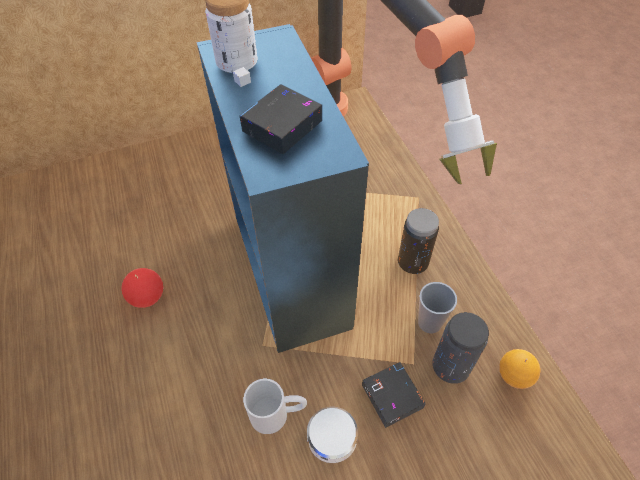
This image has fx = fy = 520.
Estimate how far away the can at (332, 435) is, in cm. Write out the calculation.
Physical size ≈ 8.6 cm
Edge pixels: (332, 407), (332, 462)
Apparent size = 462 - 407 = 55 px
Distance = focal length · physical size / apparent size = 520 · 8.6 / 55 = 81.3 cm
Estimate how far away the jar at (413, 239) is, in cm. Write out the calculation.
Physical size ≈ 6.1 cm
Edge pixels: (402, 237), (433, 244)
Apparent size = √((433 - 402)² + (244 - 237)²) = 32 px
Distance = focal length · physical size / apparent size = 520 · 6.1 / 32 = 99.1 cm
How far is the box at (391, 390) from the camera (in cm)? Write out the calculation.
Physical size ≈ 8.7 cm
Edge pixels: (380, 371), (405, 416)
Apparent size = √((405 - 380)² + (416 - 371)²) = 51 px
Distance = focal length · physical size / apparent size = 520 · 8.7 / 51 = 88.7 cm
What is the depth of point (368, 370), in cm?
95.7
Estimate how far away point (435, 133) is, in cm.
230.4
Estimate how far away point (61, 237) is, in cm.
114.8
